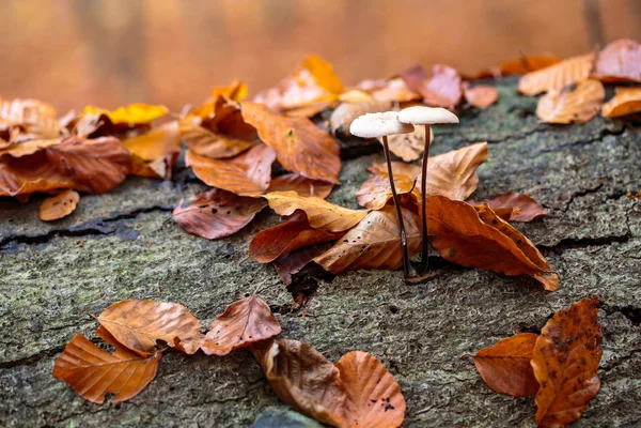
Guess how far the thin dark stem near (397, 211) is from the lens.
41.4 cm
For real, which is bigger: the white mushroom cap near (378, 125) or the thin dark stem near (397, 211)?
the thin dark stem
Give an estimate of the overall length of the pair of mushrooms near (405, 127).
7.5 cm
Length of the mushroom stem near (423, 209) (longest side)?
7.7 cm
